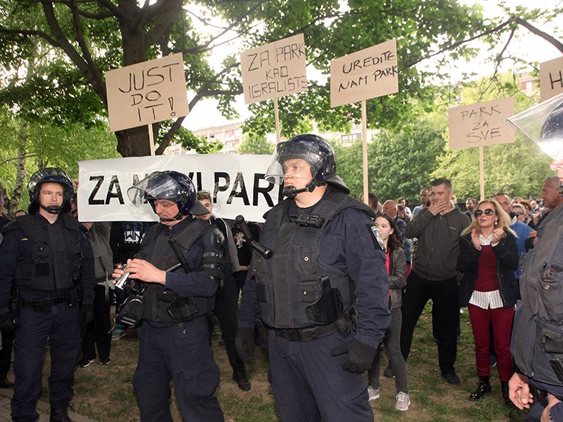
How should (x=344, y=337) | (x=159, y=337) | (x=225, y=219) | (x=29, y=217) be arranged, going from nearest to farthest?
(x=344, y=337), (x=159, y=337), (x=29, y=217), (x=225, y=219)

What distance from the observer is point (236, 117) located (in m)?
12.1

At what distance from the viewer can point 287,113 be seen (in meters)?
11.2

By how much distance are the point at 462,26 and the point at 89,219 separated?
762cm

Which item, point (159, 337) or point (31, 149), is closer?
point (159, 337)

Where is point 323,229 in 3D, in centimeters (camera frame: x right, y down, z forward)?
(27, 12, 279)

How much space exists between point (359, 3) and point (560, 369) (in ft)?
29.3

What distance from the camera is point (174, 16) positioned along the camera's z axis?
8.41m

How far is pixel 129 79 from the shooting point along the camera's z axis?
576 cm

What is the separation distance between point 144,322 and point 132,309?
197 millimetres

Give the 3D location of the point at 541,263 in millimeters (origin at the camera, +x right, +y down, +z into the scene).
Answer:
(1143, 232, 1924)

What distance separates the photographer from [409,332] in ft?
17.4

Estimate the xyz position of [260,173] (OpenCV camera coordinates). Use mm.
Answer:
(-239, -438, 5305)

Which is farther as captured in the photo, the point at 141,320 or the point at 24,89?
the point at 24,89

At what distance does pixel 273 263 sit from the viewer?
9.40 ft

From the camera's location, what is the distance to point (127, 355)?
21.2ft

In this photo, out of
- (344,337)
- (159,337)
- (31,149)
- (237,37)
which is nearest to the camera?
(344,337)

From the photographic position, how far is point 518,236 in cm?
543

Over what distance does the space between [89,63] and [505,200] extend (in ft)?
25.7

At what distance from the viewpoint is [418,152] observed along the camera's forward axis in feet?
150

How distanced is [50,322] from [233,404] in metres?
2.07

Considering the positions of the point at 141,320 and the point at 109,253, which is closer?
the point at 141,320

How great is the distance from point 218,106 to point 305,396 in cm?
999
